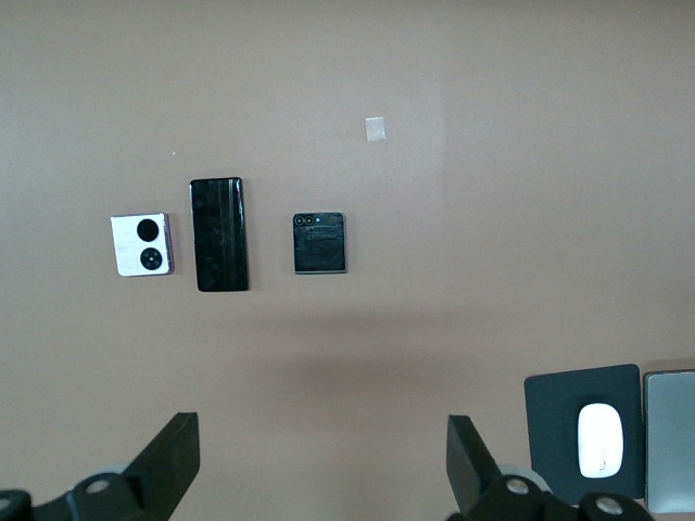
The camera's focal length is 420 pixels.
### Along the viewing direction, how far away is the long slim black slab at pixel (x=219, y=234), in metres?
Looks like 0.582 m.

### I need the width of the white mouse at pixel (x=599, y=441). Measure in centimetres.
Maybe 6.0 cm.

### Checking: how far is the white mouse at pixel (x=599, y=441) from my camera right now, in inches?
Maybe 23.1 in.

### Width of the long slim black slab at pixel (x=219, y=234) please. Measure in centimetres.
Probably around 7.2 cm.

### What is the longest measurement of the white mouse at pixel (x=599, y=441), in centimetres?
close to 10.7 cm

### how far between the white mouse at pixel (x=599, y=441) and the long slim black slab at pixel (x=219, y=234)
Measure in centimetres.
It comes to 60.5 cm.

